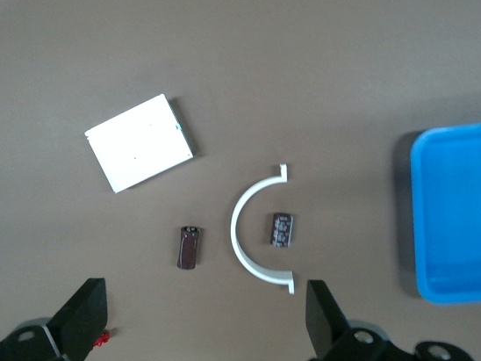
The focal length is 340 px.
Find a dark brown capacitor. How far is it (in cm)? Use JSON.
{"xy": [190, 248], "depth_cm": 51.9}
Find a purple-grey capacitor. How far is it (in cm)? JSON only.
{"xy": [282, 227], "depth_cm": 50.5}
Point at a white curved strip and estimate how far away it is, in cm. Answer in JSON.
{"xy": [235, 230], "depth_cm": 51.3}
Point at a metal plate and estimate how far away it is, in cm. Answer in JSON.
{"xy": [139, 141], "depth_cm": 48.8}
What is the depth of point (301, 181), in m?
0.524
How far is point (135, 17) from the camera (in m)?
0.504
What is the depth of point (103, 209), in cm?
54.4
